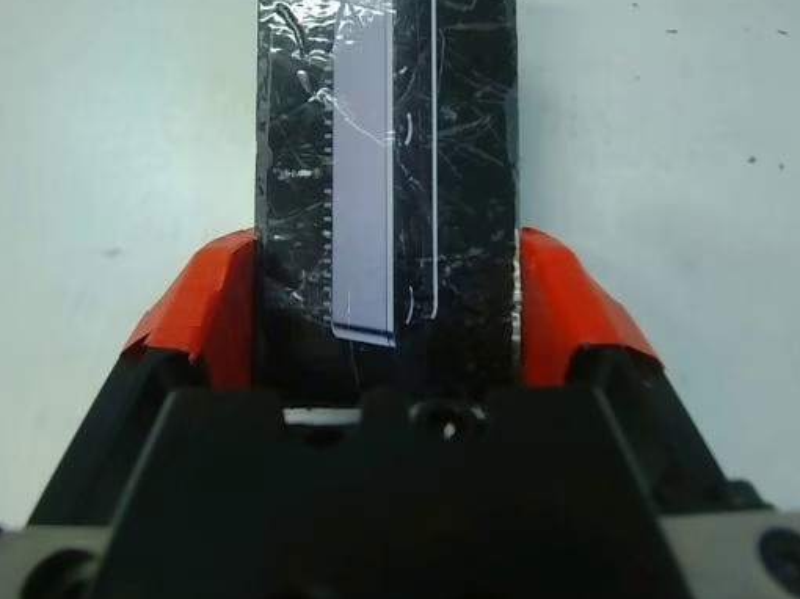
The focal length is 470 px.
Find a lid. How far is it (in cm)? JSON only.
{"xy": [381, 126], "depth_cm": 10.7}
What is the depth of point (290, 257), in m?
0.109
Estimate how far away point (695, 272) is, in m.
0.125
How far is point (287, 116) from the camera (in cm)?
11.1
